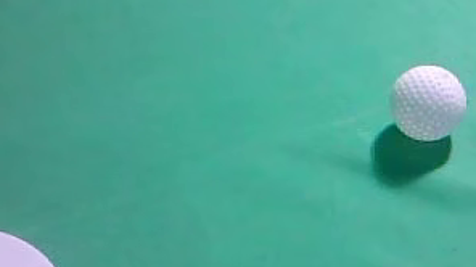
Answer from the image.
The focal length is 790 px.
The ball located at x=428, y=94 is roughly 37 millimetres across.
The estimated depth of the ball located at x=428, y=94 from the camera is 403 millimetres.
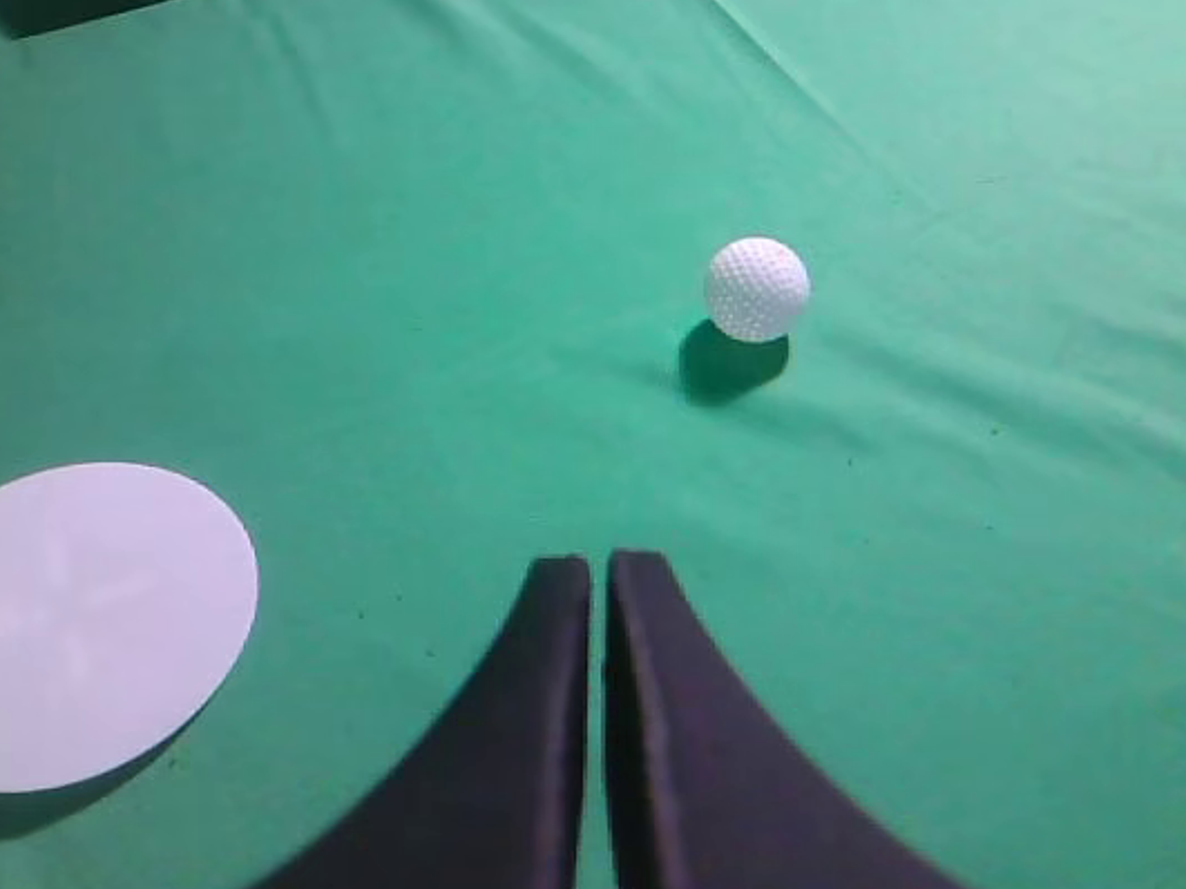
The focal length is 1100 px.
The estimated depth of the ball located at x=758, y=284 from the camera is 402 millimetres.
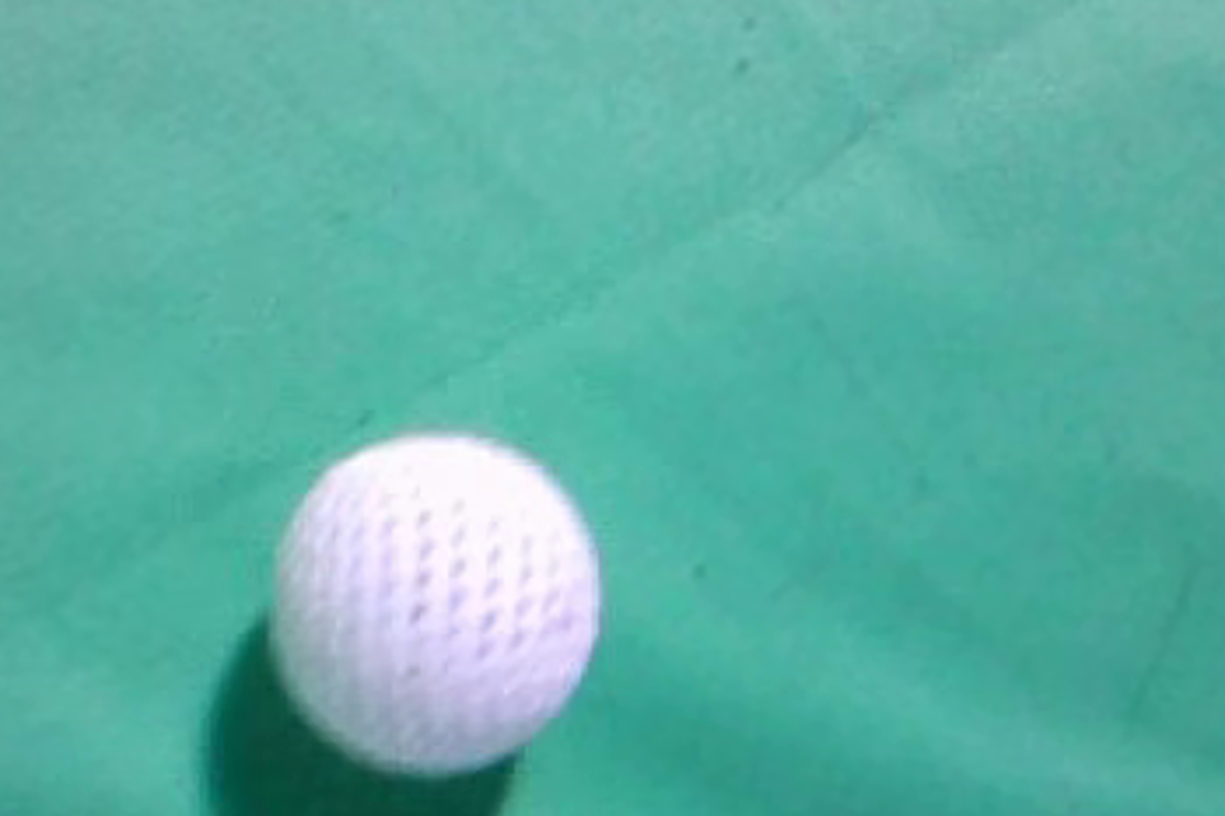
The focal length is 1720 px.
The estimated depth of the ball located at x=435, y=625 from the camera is 197 millimetres.
